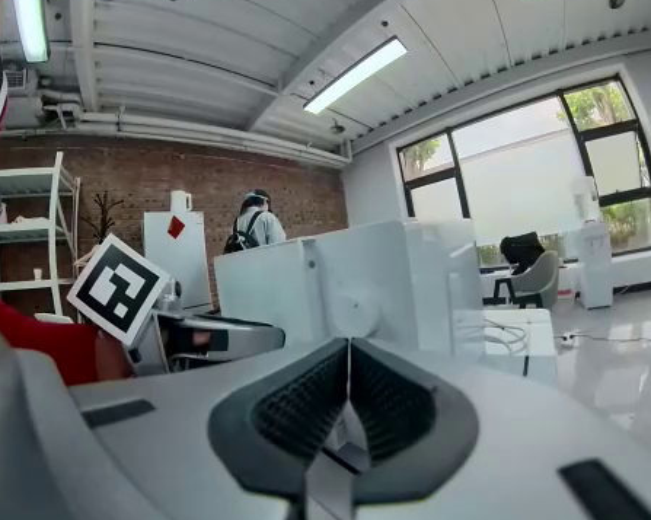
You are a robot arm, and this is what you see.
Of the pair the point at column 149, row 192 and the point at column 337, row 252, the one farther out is the point at column 149, row 192.
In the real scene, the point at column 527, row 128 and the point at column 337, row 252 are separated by 337 cm, point to point.
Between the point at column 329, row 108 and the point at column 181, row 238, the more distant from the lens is the point at column 329, row 108.
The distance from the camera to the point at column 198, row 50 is 130 cm.
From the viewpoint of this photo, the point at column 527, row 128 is 178 cm away.
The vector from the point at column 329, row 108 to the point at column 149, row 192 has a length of 240 cm.
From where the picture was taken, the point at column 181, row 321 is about 18 cm away.
